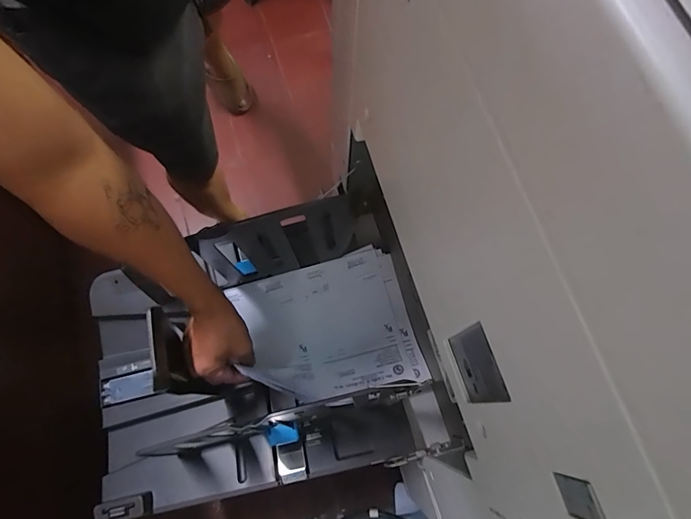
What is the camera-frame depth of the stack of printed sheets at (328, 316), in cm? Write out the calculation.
Opposite edges: (237, 367), (408, 316)
True size across the line of sight ≈ 27.4 cm
Size in the image = √((408 − 237)² + (367 − 316)²) = 178 px
Focal length ≈ 410 px
Distance from the camera = focal length × true size / size in the image = 410 × 27.4 / 178 = 63.1 cm
